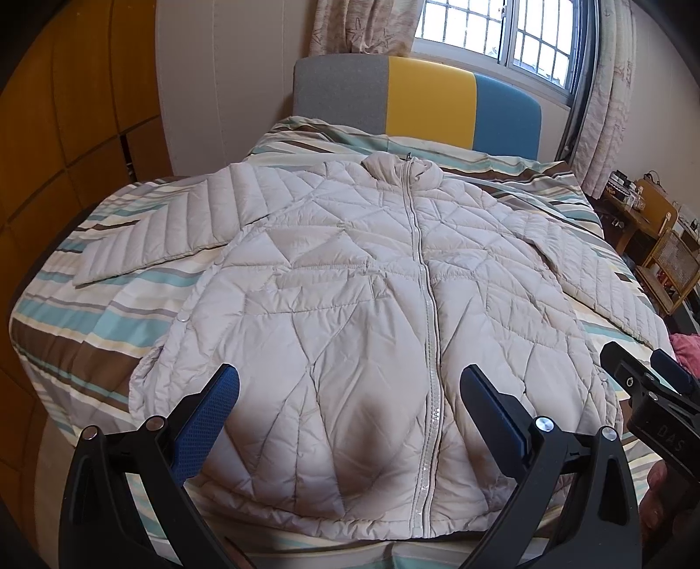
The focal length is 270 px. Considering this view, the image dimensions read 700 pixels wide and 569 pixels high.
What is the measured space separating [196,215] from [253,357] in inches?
11.61

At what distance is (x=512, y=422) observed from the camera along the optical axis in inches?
2.63

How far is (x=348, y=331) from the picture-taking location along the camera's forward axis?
0.23m

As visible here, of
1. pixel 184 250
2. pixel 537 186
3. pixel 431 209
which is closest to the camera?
pixel 184 250

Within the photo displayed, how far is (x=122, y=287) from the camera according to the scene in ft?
0.99

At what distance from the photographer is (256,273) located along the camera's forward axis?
0.28m

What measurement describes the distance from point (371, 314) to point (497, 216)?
36.9cm

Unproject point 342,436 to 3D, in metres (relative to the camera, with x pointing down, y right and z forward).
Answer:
(0.102, -0.006, 0.176)

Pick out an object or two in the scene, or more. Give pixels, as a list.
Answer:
- striped bed (88, 324)

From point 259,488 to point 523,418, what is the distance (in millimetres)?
181

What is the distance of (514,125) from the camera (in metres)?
0.89

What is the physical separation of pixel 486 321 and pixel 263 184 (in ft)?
1.25

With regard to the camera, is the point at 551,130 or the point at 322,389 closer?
the point at 322,389

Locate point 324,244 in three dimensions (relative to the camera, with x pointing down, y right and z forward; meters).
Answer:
(-0.058, -0.031, 0.314)

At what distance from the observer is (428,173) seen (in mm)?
483

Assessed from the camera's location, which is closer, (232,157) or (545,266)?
(545,266)

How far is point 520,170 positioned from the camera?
35.94 inches

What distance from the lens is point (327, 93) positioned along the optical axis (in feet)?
2.83
